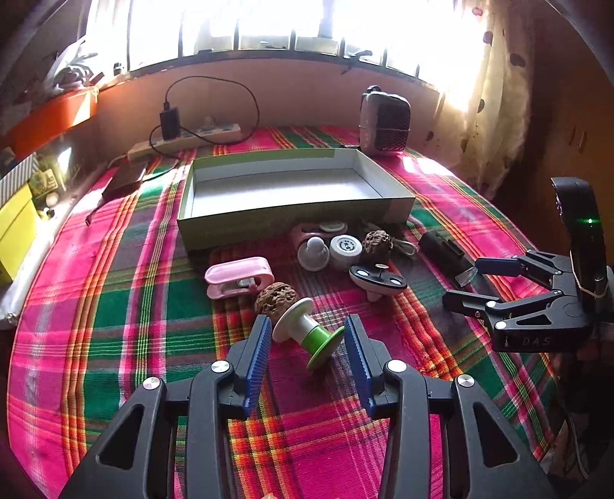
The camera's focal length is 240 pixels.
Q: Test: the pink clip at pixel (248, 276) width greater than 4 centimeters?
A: no
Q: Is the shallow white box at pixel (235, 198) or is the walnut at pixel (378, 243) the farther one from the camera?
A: the shallow white box
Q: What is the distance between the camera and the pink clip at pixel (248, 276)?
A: 15.6 centimeters
